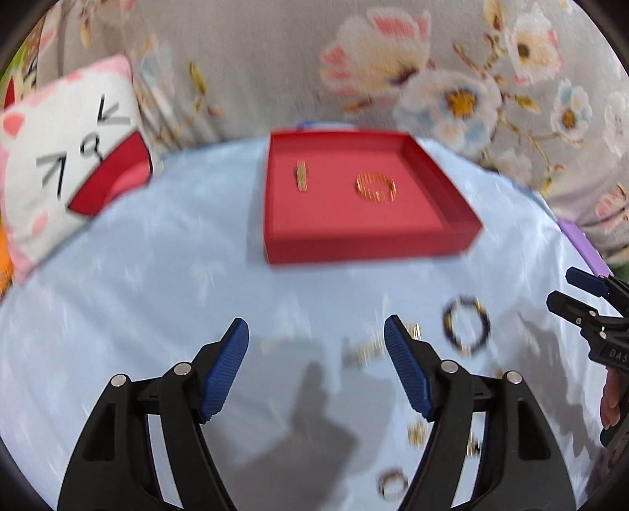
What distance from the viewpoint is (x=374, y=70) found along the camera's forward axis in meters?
0.302

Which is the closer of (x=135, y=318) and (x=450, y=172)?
(x=135, y=318)

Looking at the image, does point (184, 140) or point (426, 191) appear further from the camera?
point (184, 140)

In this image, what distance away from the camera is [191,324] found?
0.606 ft

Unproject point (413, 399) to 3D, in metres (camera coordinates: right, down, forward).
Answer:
(0.035, 0.051, 0.070)

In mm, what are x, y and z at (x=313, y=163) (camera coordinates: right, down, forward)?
(-3, -147, 368)

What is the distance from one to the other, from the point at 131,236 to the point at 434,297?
377mm

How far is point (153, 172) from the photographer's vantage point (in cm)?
35.0

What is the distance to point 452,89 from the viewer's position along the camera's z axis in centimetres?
29.6

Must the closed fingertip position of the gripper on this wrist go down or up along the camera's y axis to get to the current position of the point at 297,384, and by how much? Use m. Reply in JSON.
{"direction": "down", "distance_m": 0.060}

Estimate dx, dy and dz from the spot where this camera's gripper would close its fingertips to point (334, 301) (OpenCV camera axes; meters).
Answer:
(0.018, 0.007, 0.086)

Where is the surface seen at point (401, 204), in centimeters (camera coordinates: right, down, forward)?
(12.0, -7.1, 31.5)

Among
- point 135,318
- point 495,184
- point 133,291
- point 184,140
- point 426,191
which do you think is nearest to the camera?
point 135,318

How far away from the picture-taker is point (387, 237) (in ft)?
0.723

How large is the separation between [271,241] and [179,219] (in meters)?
0.155

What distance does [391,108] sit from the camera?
361mm

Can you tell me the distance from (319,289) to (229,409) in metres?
0.134

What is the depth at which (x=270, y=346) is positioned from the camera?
7.08 inches

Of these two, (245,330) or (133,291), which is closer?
(245,330)

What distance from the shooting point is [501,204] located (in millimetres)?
333

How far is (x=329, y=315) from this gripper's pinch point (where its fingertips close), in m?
0.078

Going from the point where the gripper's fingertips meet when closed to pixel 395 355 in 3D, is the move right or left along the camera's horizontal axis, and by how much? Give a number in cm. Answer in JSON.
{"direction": "right", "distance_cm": 3.5}

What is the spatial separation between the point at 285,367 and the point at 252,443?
0.215ft

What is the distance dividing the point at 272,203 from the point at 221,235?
0.260 feet

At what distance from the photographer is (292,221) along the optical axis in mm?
285

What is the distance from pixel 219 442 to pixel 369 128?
490 millimetres

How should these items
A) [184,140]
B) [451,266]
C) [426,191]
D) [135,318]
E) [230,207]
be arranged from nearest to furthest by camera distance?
[135,318]
[451,266]
[230,207]
[426,191]
[184,140]
